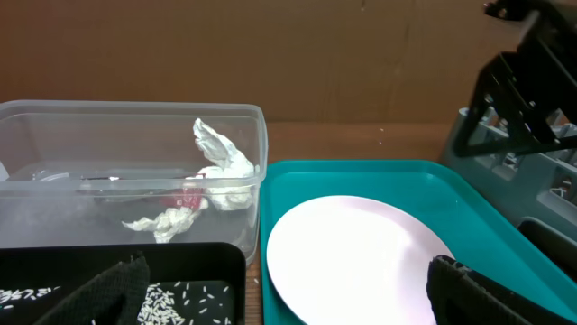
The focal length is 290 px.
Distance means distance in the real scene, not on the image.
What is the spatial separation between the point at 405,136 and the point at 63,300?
612 mm

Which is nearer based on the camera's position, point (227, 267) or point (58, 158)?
point (227, 267)

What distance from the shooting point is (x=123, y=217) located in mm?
292

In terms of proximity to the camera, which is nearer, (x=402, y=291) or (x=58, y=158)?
(x=402, y=291)

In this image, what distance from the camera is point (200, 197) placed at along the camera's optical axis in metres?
0.28

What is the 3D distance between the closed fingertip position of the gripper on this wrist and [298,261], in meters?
0.21

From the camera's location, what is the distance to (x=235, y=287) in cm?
26.7

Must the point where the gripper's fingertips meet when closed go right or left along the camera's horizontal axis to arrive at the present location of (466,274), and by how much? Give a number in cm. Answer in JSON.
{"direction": "right", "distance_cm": 4.8}

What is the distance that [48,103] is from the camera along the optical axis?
0.36 m

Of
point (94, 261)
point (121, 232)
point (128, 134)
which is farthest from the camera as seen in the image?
point (128, 134)

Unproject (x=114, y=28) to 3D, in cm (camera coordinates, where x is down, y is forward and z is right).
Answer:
(-23.7, 51.0, -30.8)

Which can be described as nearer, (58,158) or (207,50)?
(58,158)

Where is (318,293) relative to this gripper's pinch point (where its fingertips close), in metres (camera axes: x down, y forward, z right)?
(0.083, 0.168, 0.027)

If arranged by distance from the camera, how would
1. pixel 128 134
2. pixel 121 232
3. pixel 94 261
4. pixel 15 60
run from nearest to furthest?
1. pixel 94 261
2. pixel 121 232
3. pixel 128 134
4. pixel 15 60

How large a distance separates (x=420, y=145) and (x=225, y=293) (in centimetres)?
46.3

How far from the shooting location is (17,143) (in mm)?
363

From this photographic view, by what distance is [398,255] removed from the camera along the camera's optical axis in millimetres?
310

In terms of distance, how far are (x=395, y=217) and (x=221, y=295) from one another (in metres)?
0.21

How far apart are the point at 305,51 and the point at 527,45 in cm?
40.9

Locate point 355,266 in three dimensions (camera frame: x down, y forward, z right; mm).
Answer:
(105, 297, 67)

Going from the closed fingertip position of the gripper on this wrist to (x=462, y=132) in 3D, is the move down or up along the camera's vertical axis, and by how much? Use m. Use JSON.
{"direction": "up", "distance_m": 0.060}

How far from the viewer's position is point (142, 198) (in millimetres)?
280

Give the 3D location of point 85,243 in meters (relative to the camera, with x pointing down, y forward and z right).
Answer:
(0.083, 0.302, -0.213)

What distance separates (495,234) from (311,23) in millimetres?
442

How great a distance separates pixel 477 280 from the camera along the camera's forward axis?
7.4 centimetres

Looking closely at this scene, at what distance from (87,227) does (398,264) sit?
0.32 metres

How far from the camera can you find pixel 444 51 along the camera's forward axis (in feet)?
1.93
